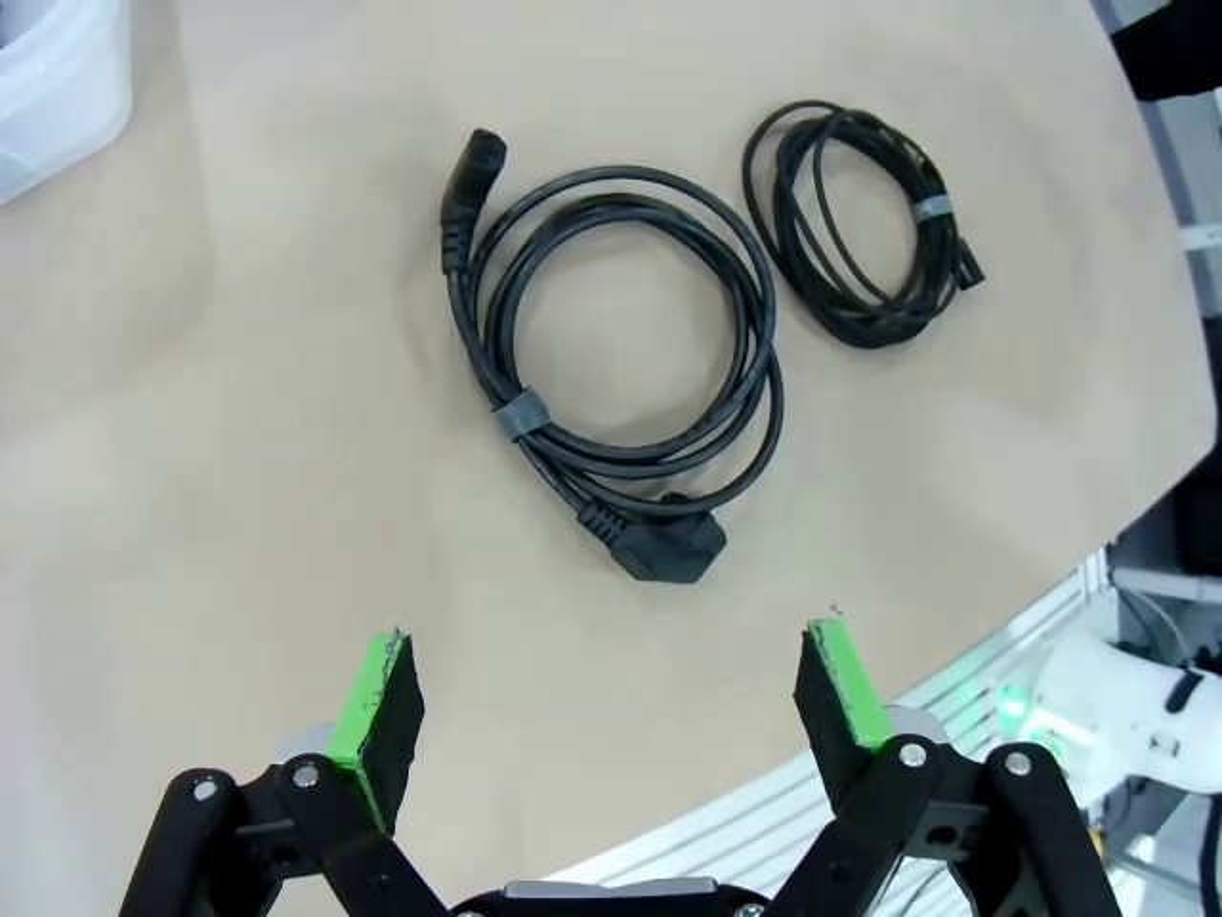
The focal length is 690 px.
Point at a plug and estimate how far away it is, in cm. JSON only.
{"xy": [676, 549], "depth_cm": 29.4}
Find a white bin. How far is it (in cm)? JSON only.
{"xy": [86, 96], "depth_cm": 22.2}
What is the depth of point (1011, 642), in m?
0.606
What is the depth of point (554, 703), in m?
0.306
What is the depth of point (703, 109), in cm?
32.7
